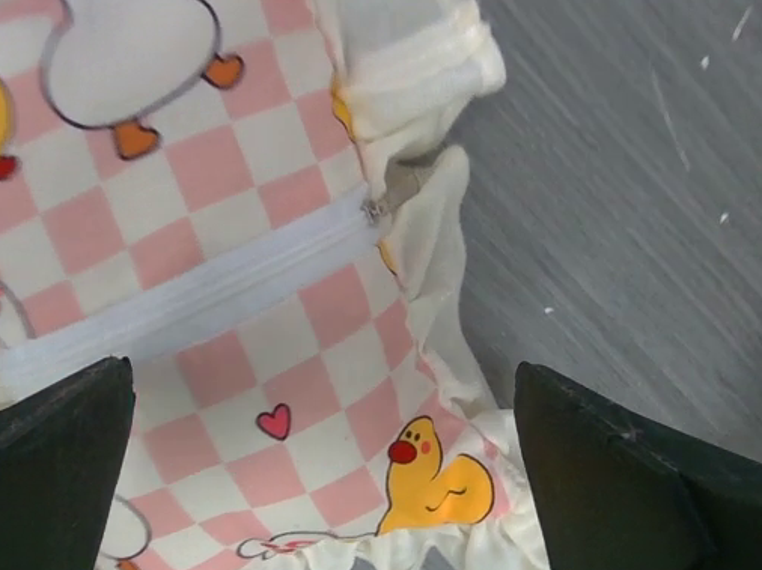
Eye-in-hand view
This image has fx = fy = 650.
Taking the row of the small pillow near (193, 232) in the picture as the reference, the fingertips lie below it.
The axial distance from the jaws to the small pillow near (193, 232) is 2.3 centimetres.
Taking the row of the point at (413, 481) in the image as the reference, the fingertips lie above it.
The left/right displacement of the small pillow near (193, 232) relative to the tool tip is 2.9 centimetres left.
